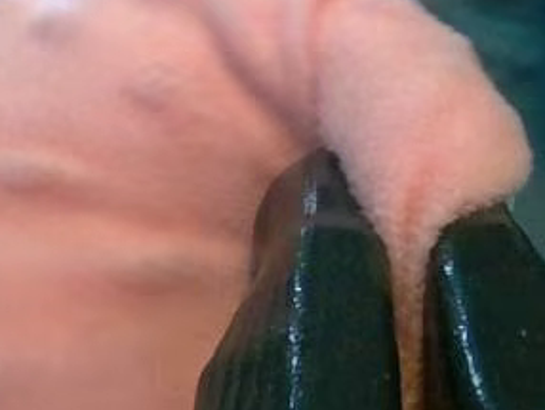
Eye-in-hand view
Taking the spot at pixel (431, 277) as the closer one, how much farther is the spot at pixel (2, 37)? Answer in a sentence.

The depth gap between the spot at pixel (431, 277) and the farther spot at pixel (2, 37) is 5.3 cm.

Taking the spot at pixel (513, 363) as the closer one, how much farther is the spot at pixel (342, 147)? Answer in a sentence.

The depth gap between the spot at pixel (513, 363) and the farther spot at pixel (342, 147) is 2.7 cm.

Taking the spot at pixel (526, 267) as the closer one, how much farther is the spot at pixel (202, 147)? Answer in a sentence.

The depth gap between the spot at pixel (526, 267) and the farther spot at pixel (202, 147) is 3.7 cm.

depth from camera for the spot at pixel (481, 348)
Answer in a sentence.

From the look of it, the spot at pixel (481, 348) is 6.3 cm from the camera.

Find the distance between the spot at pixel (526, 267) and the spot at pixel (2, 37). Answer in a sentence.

The spot at pixel (526, 267) and the spot at pixel (2, 37) are 9.1 cm apart.

